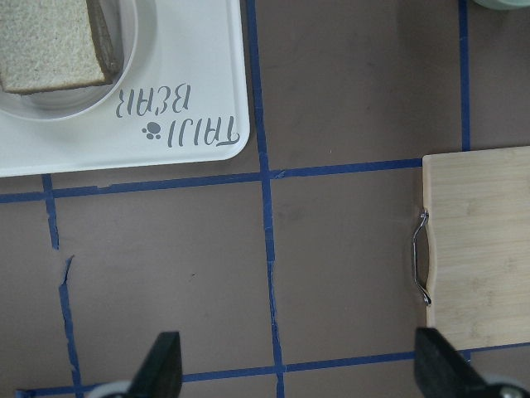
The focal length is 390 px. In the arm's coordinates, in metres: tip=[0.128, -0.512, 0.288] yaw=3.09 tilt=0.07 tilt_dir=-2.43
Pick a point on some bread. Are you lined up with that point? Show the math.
Bread: at (55, 46)
Where the gripper would land: (266, 232)
Offset right in the picture ≈ -0.204 m
Offset up in the picture ≈ 0.200 m
Picture right, in the arm's axes = (cos(yaw), sin(yaw)) = (cos(3.09), sin(3.09)) = (-0.999, 0.052)
Picture up, in the arm's axes = (-sin(yaw), cos(yaw)) = (-0.052, -0.999)
Move = offset right × picture right + offset up × picture up = -0.204 × (-0.999, 0.052) + 0.200 × (-0.052, -0.999) = (0.193, -0.210) m
Goal = tip + move = (0.128, -0.512) + (0.193, -0.210) = (0.321, -0.722) m
Distance to move = √(0.193² + (-0.210)²) = 0.285 m
Lined up (within 0.02 m)? 0.285 ≥ 0.02, so no
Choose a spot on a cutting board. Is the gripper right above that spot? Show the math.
Cutting board: at (475, 191)
Where the gripper would land: (266, 232)
Offset right in the picture ≈ 0.241 m
Offset up in the picture ≈ 0.041 m
Picture right, in the arm's axes = (cos(yaw), sin(yaw)) = (cos(3.09), sin(3.09)) = (-0.999, 0.052)
Picture up, in the arm's axes = (-sin(yaw), cos(yaw)) = (-0.052, -0.999)
Move = offset right × picture right + offset up × picture up = 0.241 × (-0.999, 0.052) + 0.041 × (-0.052, -0.999) = (-0.243, -0.028) m
Goal = tip + move = (0.128, -0.512) + (-0.243, -0.028) = (-0.115, -0.540) m
Distance to move = √((-0.243)² + (-0.028)²) = 0.245 m
Lined up (within 0.02 m)? 0.245 ≥ 0.02, so no
